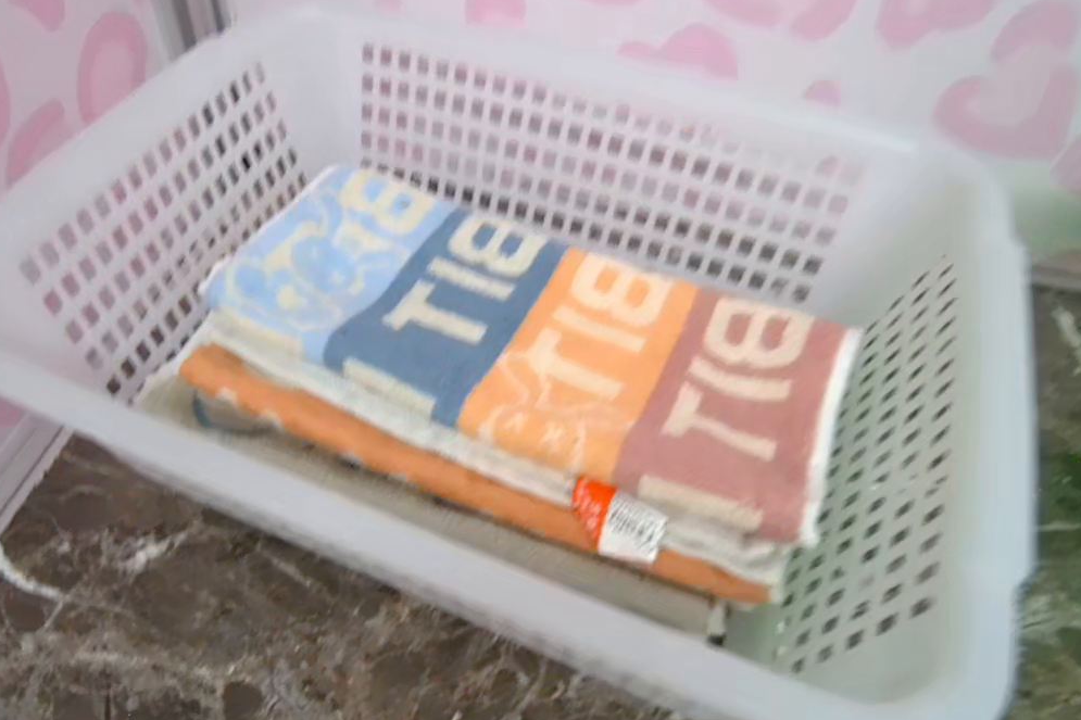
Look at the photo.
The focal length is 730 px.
1. Does the left side of the frame lie nearer to the orange towel @ column 222, row 379 than the right side does?
yes
2. If the photo were flipped vertically, which side would the white basket @ column 779, row 202 be on, right or left?
right
